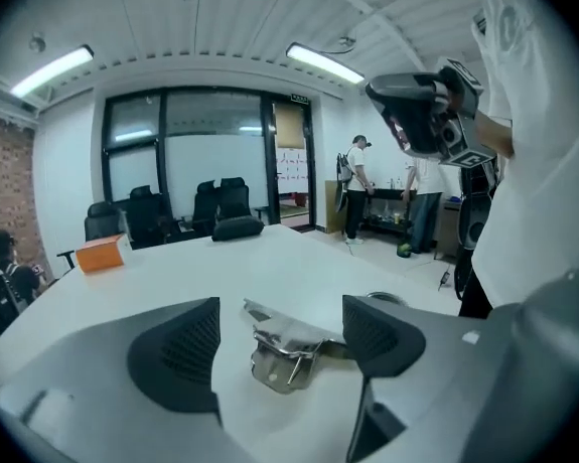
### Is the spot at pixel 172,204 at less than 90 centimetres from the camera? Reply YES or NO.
NO

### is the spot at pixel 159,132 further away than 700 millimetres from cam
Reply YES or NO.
YES

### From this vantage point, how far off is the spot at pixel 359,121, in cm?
235.6 centimetres, roughly.

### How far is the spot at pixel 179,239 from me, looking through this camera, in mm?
I'd estimate 1589 millimetres.

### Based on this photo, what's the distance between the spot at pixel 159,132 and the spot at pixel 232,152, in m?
They're about 1.137 metres apart.

